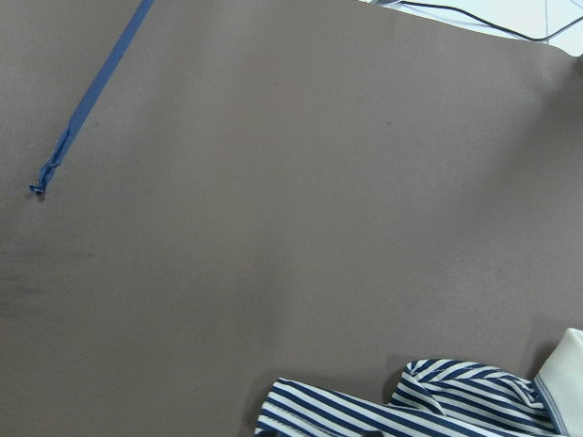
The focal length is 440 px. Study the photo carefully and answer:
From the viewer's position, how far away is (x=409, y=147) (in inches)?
12.69

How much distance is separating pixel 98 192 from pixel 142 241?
46 millimetres

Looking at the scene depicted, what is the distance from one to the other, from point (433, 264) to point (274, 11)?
245 millimetres

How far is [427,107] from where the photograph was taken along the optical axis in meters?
0.34

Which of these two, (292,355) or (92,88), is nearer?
(292,355)

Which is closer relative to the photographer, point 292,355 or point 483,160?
point 292,355

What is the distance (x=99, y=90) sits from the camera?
0.32 metres

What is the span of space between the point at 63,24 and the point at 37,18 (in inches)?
0.85

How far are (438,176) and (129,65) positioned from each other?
0.794 feet

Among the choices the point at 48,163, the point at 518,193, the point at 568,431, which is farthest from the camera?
the point at 518,193

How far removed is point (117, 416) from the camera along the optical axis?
0.23 m

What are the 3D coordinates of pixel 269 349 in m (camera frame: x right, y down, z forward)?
(-0.012, 0.075, 0.250)

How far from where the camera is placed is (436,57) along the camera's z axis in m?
0.36

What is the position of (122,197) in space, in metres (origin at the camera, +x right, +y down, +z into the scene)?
(-0.108, -0.014, 0.281)

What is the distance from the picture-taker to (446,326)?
266 mm

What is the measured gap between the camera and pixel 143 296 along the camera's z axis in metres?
0.26

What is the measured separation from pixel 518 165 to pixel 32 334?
33.9 cm

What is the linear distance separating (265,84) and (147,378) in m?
0.22

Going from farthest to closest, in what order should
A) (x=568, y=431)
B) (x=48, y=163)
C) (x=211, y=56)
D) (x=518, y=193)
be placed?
(x=211, y=56) → (x=518, y=193) → (x=48, y=163) → (x=568, y=431)

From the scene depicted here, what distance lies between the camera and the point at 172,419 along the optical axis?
22.9 cm

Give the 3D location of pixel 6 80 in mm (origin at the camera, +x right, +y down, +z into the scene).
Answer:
(-203, -98, 311)

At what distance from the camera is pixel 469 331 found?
266 mm

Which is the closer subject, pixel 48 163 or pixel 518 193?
pixel 48 163
